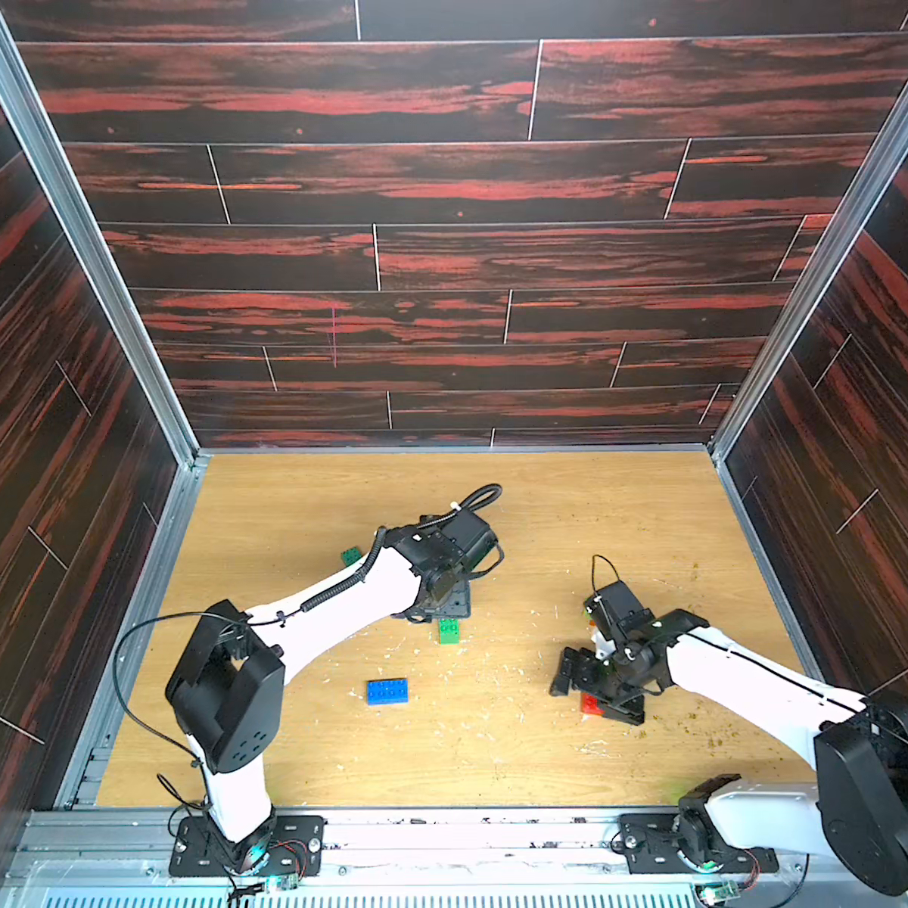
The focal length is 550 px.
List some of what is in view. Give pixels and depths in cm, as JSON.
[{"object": "blue 2x4 lego brick", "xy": [391, 691], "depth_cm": 86.9}]
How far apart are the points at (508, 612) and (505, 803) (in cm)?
30.3
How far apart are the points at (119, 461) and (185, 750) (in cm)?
67.1
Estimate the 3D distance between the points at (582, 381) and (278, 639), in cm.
84.0
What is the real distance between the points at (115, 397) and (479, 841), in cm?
94.2
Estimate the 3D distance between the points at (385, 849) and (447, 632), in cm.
31.7
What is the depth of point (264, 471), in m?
1.206
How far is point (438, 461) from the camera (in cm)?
121.5
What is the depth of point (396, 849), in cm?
76.9
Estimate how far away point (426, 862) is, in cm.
73.5
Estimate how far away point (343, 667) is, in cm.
91.7
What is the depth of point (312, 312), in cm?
98.2
